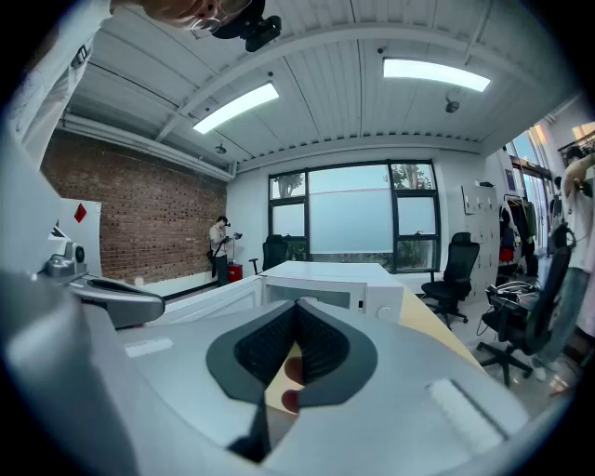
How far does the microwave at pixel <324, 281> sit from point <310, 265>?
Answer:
That's roughly 17.9 cm.
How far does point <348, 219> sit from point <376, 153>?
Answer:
That's roughly 135.2 cm.
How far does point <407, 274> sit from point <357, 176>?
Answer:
That's roughly 204.6 cm.
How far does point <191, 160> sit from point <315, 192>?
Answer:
That's roughly 250.6 cm.
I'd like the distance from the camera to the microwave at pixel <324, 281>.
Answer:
The microwave at pixel <324, 281> sits about 39.5 cm away.
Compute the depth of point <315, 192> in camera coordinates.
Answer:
Maybe 276.9 cm.
